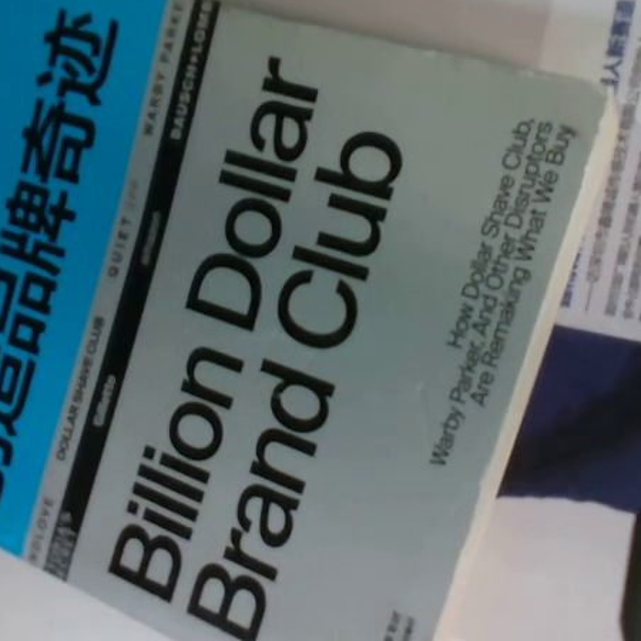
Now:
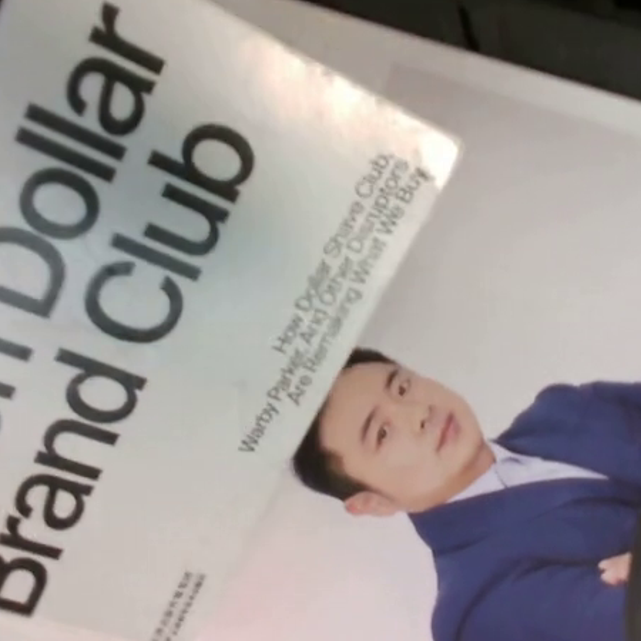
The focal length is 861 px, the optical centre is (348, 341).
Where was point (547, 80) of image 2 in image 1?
out of view
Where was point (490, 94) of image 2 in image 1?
out of view
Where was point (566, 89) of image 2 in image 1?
out of view
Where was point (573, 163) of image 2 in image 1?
out of view
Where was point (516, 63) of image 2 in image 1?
out of view
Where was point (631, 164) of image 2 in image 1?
out of view
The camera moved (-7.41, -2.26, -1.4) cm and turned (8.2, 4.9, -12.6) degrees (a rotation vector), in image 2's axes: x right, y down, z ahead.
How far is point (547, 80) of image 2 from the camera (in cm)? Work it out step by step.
Match in image 1: out of view, so can't triangulate
Depth ≈ 28.4 cm
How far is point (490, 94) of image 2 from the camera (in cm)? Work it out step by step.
Match in image 1: out of view, so can't triangulate
Depth ≈ 29.0 cm
